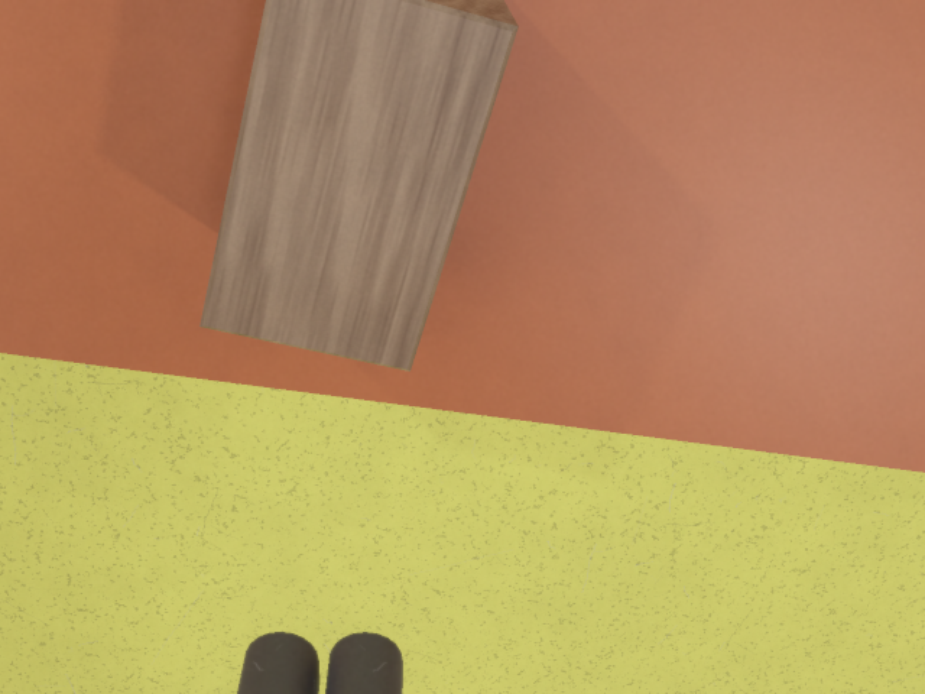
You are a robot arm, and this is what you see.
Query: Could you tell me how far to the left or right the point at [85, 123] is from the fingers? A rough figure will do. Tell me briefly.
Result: 3 inches to the left, roughly.
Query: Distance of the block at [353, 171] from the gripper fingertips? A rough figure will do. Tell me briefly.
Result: 6 inches away.
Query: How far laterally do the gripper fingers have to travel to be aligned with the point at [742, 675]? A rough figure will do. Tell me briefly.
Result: Maybe 5 inches to the right.
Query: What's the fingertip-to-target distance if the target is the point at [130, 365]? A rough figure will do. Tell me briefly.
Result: Looks like 9 inches.
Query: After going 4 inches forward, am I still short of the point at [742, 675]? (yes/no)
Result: yes
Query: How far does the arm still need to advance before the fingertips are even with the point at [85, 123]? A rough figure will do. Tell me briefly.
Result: Estimated 8 inches.
